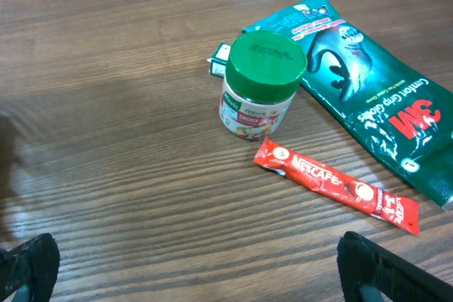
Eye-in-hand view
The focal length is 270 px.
The lid width? Give it in millimetres. Leave out the unit. 60
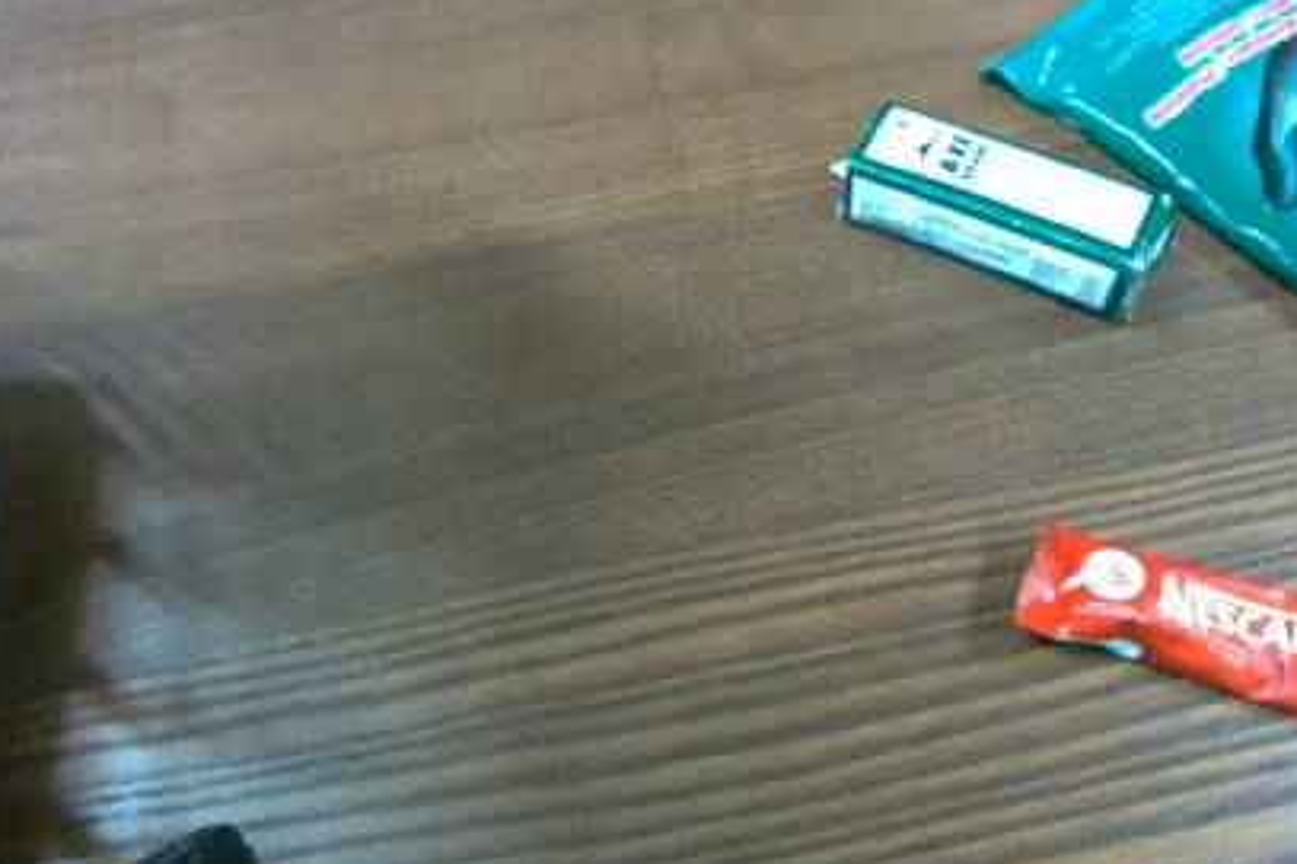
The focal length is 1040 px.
The small box at 951,189 width? Give it in millimetres. Leave out the unit. 37
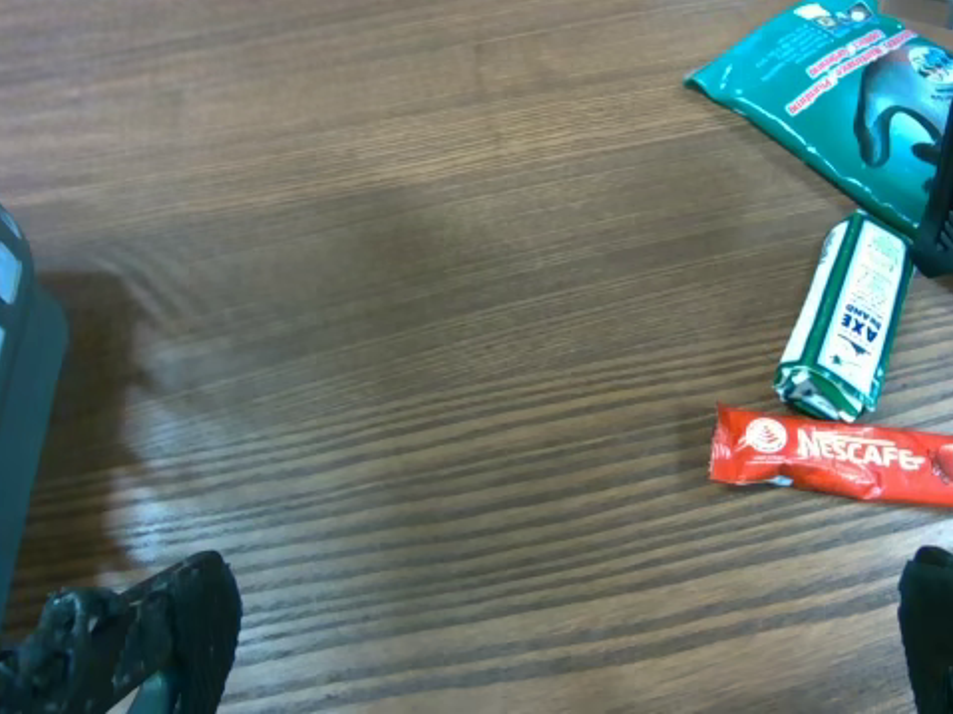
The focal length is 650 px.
The green packet at 830,376 width? Give it in millimetres. Leave out the unit. 37
